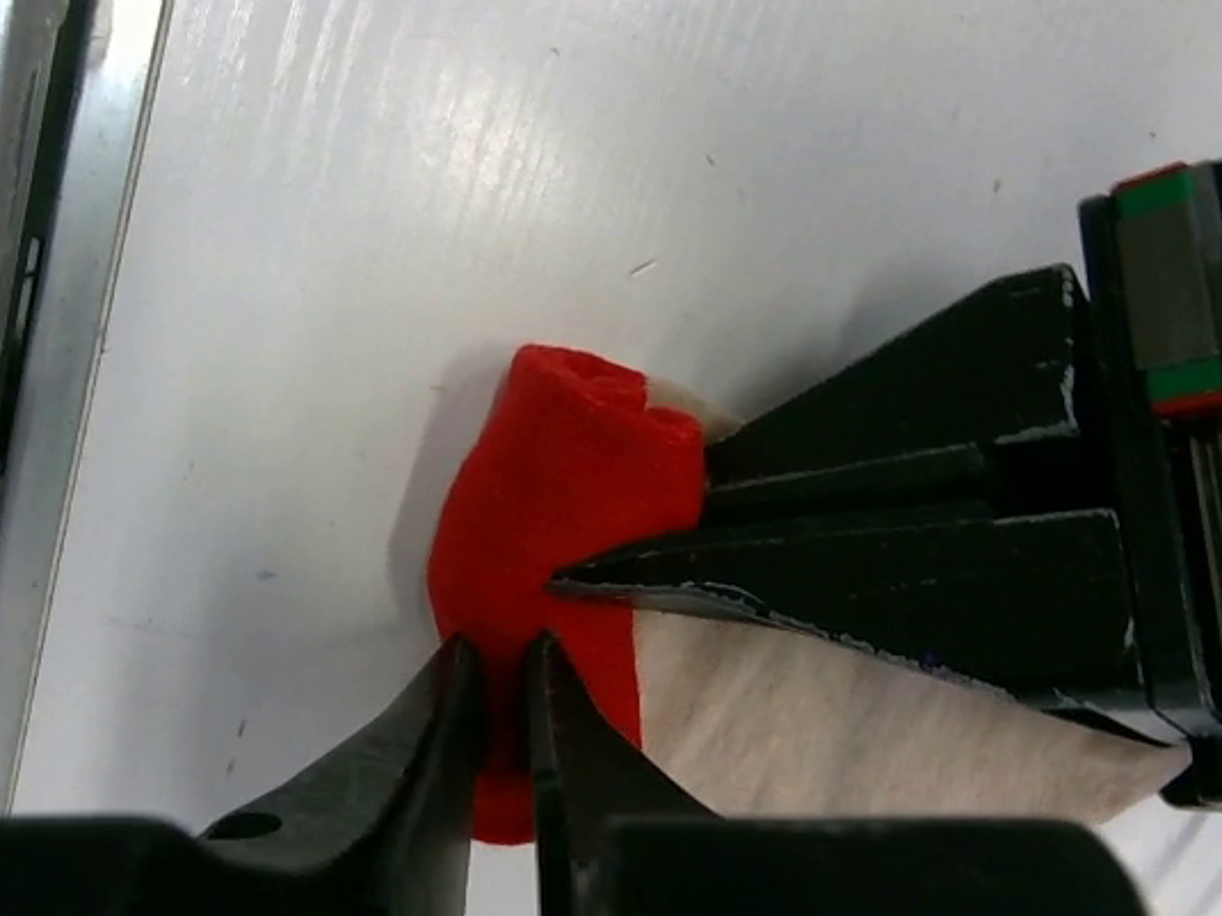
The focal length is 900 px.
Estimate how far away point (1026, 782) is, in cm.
22.0
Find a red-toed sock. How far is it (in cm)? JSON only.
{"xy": [579, 469], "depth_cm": 13.1}
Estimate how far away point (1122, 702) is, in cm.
9.5
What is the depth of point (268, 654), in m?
0.153
